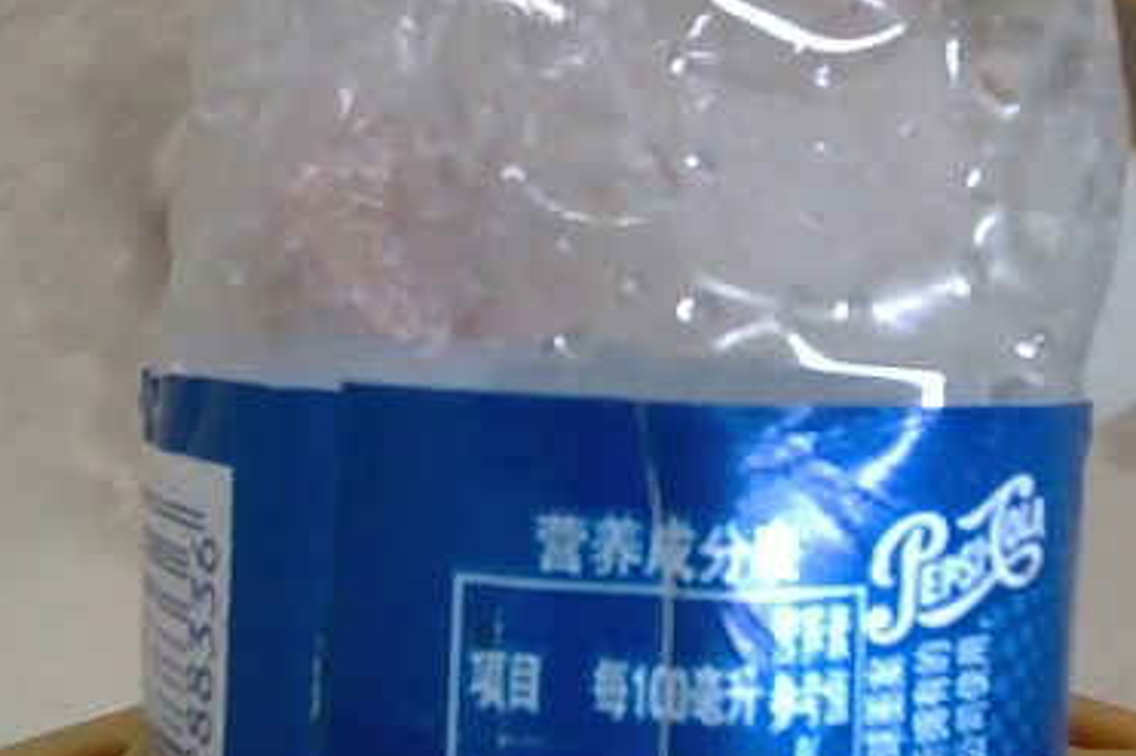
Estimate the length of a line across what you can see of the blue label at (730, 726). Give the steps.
Actual size ≈ 4.8 cm
Edge pixels: (147, 709), (1062, 737)
Apparent size = √((1062 − 147)² + (737 − 709)²) = 915 px
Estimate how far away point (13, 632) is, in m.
0.284
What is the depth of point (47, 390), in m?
0.320
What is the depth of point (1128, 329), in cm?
25.8
